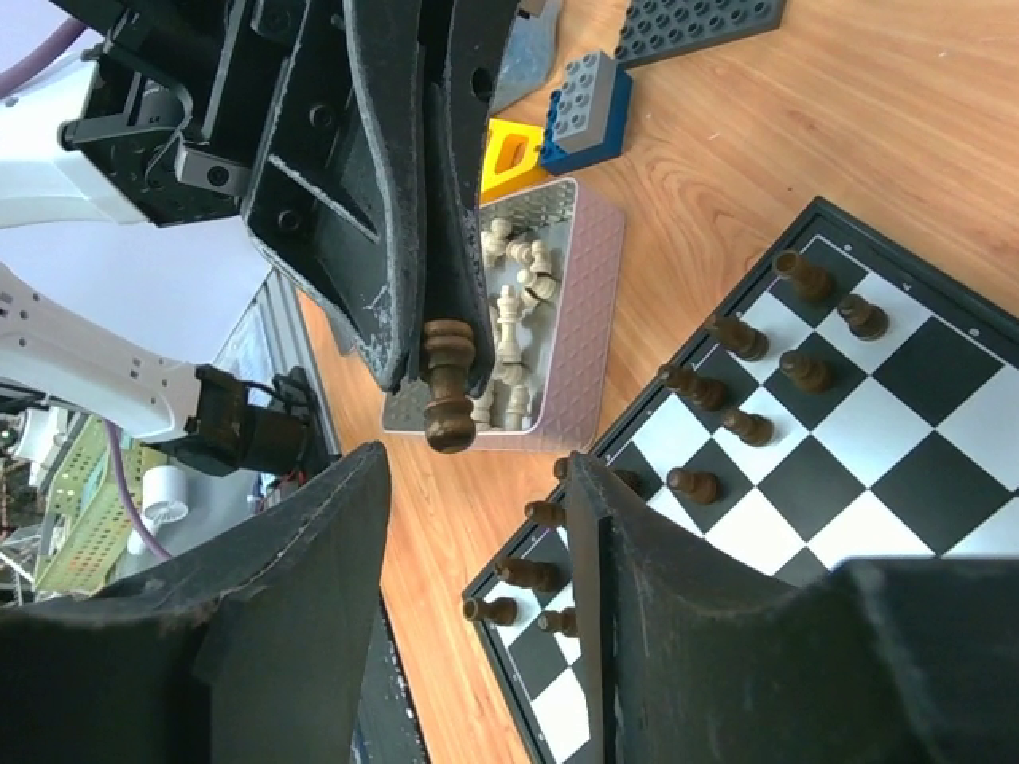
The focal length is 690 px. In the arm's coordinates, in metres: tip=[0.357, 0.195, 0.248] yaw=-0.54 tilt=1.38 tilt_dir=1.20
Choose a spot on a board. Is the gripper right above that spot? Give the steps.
Board: at (975, 449)
Where the gripper would land: (475, 460)
Offset right in the picture ≈ 0.064 m
Offset up in the picture ≈ 0.039 m
Picture right, in the arm's axes = (cos(yaw), sin(yaw)) = (cos(-0.54), sin(-0.54)) = (0.858, -0.514)
Picture up, in the arm's axes = (-sin(yaw), cos(yaw)) = (0.514, 0.858)
Move = offset right * picture right + offset up * picture up = 0.064 * (0.858, -0.514) + 0.039 * (0.514, 0.858) = (0.075, 0.001) m
Target = tip + move = (0.357, 0.195) + (0.075, 0.001) = (0.432, 0.196) m
Distance to move = sqrt(0.075^2 + 0.001^2) = 0.075 m
Lined up (within 0.02 m)? 0.075 >= 0.02, so no
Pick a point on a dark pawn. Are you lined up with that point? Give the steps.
Dark pawn: at (694, 484)
Where the gripper would land: (475, 460)
Offset right in the picture ≈ -0.052 m, after correcting for the viewing angle (in raw pixels, the point is right of the landing spot)
Offset up in the picture ≈ 0.047 m, after correcting for the viewing angle (in raw pixels, the point is below the landing spot)
Picture right, in the arm's axes = (cos(yaw), sin(yaw)) = (cos(-0.54), sin(-0.54)) = (0.858, -0.514)
Picture up, in the arm's axes = (-sin(yaw), cos(yaw)) = (0.514, 0.858)
Move = offset right * picture right + offset up * picture up = -0.052 * (0.858, -0.514) + 0.047 * (0.514, 0.858) = (-0.020, 0.067) m
Target = tip + move = (0.357, 0.195) + (-0.020, 0.067) = (0.337, 0.262) m
Distance to move = sqrt((-0.020)^2 + 0.067^2) = 0.070 m
Lined up (within 0.02 m)? 0.070 >= 0.02, so no
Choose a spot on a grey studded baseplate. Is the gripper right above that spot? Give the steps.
Grey studded baseplate: at (652, 38)
Where the gripper would land: (475, 460)
Offset right in the picture ≈ -0.049 m, after correcting for the viewing angle (in raw pixels, the point is right of the landing spot)
Offset up in the picture ≈ 0.373 m
Picture right, in the arm's axes = (cos(yaw), sin(yaw)) = (cos(-0.54), sin(-0.54)) = (0.858, -0.514)
Picture up, in the arm's axes = (-sin(yaw), cos(yaw)) = (0.514, 0.858)
Move = offset right * picture right + offset up * picture up = -0.049 * (0.858, -0.514) + 0.373 * (0.514, 0.858) = (0.150, 0.345) m
Target = tip + move = (0.357, 0.195) + (0.150, 0.345) = (0.507, 0.540) m
Distance to move = sqrt(0.150^2 + 0.345^2) = 0.376 m
Lined up (within 0.02 m)? 0.376 >= 0.02, so no
